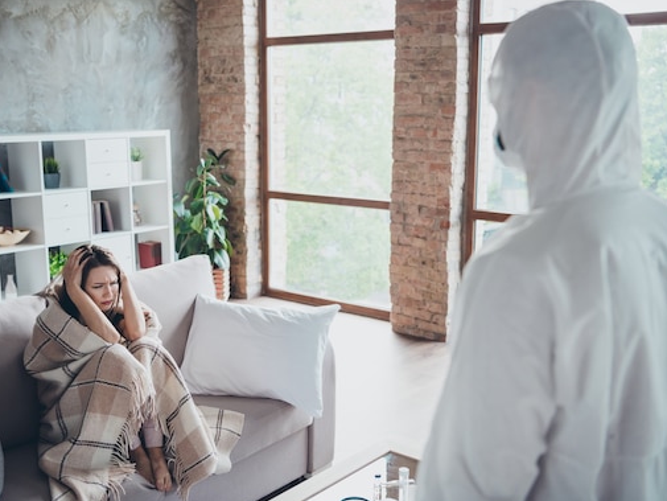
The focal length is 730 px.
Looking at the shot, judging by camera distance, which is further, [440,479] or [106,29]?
[106,29]

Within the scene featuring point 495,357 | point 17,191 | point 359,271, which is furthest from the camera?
point 359,271

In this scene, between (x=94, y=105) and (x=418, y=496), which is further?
(x=94, y=105)

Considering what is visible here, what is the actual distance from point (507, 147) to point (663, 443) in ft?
1.79

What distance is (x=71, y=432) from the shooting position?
7.72 ft

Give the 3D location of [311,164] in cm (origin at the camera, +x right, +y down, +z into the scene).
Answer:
(-18, -70, 598)

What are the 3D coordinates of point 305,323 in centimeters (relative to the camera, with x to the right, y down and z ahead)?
(-11, 29, 297)

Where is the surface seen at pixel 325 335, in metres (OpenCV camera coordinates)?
(-0.03, 0.34, 2.99)

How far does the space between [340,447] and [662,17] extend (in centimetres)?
301

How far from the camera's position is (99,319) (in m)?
2.57

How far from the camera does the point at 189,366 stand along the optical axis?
115 inches

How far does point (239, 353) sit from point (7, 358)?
84 centimetres

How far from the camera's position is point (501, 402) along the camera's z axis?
3.64ft

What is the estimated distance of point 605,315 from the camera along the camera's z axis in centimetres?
107

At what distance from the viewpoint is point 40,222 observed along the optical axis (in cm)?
481

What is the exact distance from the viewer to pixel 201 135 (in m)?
6.35

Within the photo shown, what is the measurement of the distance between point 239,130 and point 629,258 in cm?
520

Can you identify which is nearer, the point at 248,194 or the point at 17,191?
the point at 17,191

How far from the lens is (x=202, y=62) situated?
622 cm

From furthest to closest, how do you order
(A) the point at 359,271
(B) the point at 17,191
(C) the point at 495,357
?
(A) the point at 359,271 → (B) the point at 17,191 → (C) the point at 495,357

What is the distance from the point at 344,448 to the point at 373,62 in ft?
10.1

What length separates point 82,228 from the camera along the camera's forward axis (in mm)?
5065

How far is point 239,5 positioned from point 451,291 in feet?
9.31
